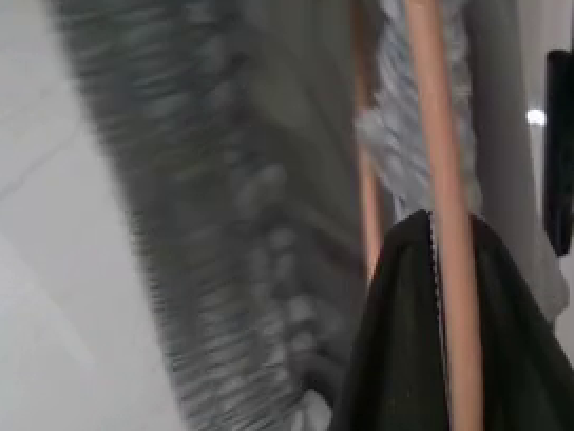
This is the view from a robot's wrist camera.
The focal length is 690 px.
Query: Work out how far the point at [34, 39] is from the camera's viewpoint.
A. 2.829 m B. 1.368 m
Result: A
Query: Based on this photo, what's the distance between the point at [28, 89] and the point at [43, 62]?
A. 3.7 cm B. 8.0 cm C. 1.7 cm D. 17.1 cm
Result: D
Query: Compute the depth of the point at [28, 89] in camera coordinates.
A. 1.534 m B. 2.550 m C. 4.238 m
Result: B
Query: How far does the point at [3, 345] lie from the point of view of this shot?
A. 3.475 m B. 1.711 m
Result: B
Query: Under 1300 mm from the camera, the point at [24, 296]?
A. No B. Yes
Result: A
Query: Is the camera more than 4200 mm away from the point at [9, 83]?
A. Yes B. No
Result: B
